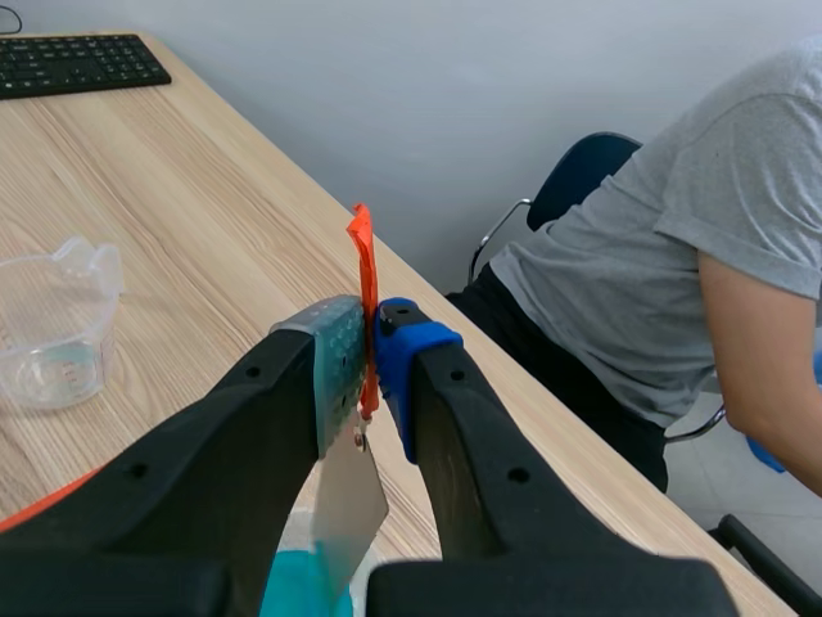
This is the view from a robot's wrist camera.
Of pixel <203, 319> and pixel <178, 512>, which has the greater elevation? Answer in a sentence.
Pixel <178, 512> is higher.
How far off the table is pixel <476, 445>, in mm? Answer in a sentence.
Its height is 335 millimeters.
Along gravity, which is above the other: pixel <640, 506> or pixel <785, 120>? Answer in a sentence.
It's pixel <785, 120>.
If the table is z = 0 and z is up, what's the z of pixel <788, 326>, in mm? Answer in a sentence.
It's 118 millimeters up.
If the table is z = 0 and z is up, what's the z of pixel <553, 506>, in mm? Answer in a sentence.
It's 342 millimeters up.
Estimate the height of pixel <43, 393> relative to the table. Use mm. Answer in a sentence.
Its height is 35 millimeters.
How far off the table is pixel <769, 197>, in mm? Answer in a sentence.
It's 211 millimeters up.
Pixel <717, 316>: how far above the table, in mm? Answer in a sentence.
Its height is 81 millimeters.
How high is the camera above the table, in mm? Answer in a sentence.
The camera is at 396 millimeters.
